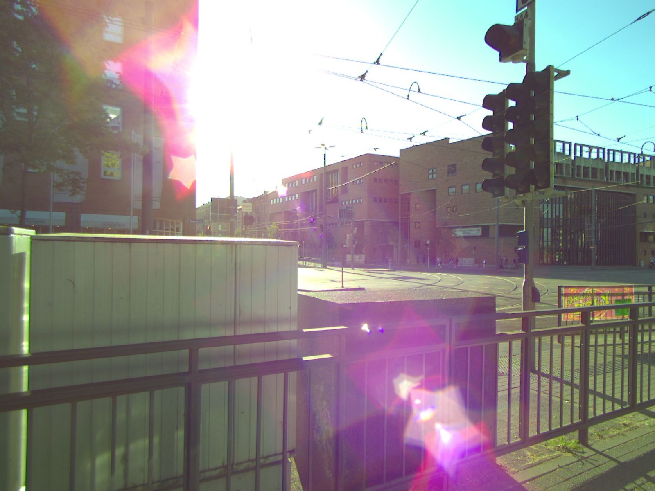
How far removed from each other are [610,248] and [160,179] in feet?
233

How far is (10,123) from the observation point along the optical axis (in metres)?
11.3

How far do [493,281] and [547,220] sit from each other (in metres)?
50.9

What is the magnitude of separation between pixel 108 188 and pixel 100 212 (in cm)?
156

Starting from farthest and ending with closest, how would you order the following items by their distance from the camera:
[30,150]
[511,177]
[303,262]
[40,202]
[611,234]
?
[611,234] → [303,262] → [40,202] → [30,150] → [511,177]

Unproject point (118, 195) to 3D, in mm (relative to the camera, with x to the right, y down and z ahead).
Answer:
(-13205, -3042, 25495)

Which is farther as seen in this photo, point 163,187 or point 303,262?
point 303,262

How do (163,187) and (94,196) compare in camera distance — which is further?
(163,187)

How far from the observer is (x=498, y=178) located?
5249 mm

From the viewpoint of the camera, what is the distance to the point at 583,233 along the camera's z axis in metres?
59.1

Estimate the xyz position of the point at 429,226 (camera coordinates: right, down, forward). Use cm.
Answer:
(1865, -340, 7337)

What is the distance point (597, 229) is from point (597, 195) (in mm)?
5327

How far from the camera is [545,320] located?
936cm

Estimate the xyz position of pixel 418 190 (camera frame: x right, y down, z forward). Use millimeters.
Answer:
(16613, -9681, 73895)

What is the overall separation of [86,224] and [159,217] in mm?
5380

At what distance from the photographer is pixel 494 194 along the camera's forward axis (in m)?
5.29

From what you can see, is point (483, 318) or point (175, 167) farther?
point (175, 167)

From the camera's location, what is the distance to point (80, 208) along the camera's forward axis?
80.5ft

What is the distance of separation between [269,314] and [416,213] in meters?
66.7

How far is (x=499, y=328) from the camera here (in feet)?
28.2

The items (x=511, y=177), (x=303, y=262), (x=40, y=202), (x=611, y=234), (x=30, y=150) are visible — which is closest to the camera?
(x=511, y=177)

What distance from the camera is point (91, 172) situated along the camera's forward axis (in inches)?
978

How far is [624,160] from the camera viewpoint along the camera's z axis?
73.5 metres
